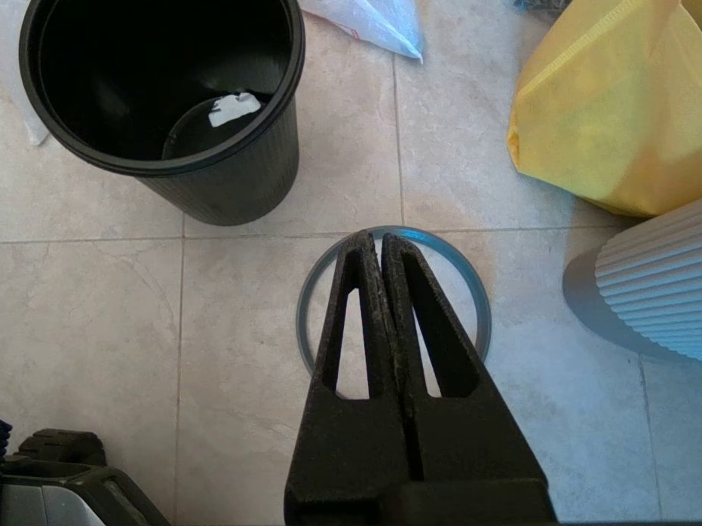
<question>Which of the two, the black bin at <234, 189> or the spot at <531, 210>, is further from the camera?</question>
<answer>spot at <531, 210></answer>
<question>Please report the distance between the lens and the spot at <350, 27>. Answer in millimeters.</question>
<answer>706</answer>
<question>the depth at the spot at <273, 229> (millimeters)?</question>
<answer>669</answer>
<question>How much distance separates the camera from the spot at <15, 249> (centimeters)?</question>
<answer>65.5</answer>
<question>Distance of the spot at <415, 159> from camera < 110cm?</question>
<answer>Yes.</answer>
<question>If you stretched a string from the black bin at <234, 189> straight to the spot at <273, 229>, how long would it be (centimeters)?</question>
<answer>17.0</answer>
